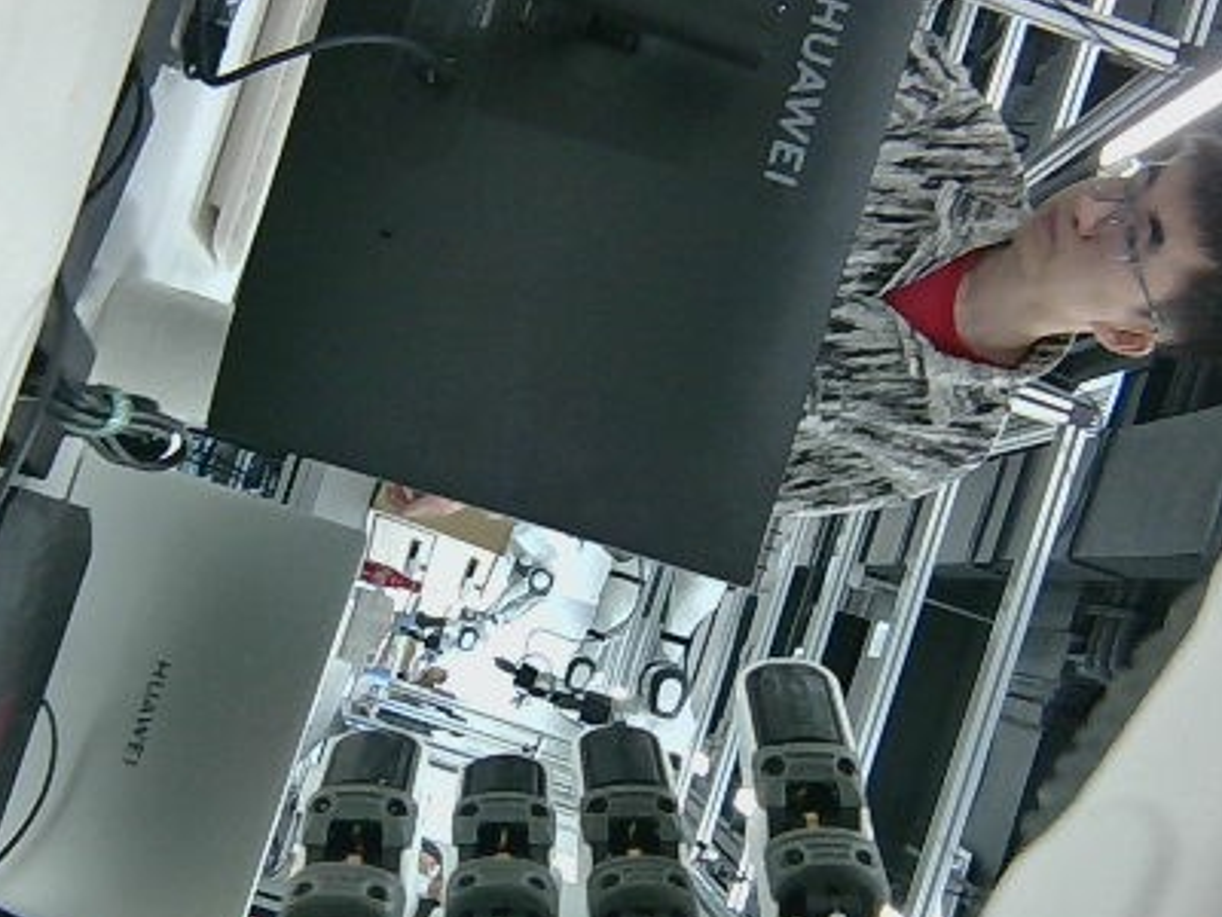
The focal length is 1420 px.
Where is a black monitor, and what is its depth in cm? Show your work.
Pixel: (545, 267)
Endpoints: (317, 63), (856, 213)
Span in pixels = sqrt((856 - 317)^2 + (213 - 63)^2) = 559 px
Actual span: about 30.5 cm
Distance = focal length * actual span / span in pixels = 1420 * 30.5 / 559 = 77.5 cm
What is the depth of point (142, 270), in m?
0.954
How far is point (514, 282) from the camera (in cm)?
77.1
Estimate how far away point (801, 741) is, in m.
0.220
